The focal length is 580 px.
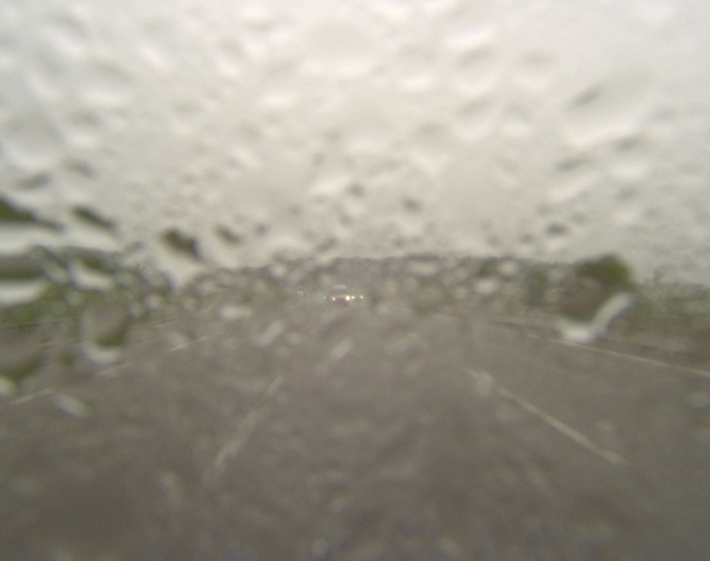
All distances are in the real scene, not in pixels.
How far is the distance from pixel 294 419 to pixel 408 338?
12.1 meters

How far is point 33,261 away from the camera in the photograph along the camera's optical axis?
3670 centimetres

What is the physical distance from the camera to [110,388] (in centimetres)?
1072

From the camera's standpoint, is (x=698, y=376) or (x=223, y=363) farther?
(x=223, y=363)

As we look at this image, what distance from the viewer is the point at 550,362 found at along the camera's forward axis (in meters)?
12.7

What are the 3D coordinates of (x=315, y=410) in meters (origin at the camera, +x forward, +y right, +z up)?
(8.25, -0.58, -1.87)

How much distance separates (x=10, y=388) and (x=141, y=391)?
119 inches

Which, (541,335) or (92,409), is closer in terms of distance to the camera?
(92,409)

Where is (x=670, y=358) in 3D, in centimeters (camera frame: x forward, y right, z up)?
(1271, 681, -172)

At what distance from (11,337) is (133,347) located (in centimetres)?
790

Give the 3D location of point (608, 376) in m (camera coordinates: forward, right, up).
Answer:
(10.72, 4.64, -1.76)

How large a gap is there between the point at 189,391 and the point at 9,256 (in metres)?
29.3

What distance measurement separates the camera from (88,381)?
12.1 metres

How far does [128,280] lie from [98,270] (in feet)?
37.6

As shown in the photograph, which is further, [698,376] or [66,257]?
[66,257]

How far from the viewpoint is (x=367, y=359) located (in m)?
14.0

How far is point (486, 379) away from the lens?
10.5 metres

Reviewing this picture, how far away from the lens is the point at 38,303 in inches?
1206

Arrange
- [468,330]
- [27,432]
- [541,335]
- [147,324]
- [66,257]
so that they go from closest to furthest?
[27,432] → [541,335] → [468,330] → [147,324] → [66,257]

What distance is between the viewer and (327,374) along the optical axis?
11641 millimetres

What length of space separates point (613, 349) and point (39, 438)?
12.8 meters

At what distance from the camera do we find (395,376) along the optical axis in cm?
1127

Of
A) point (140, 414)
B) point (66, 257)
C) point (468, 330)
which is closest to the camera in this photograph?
point (140, 414)
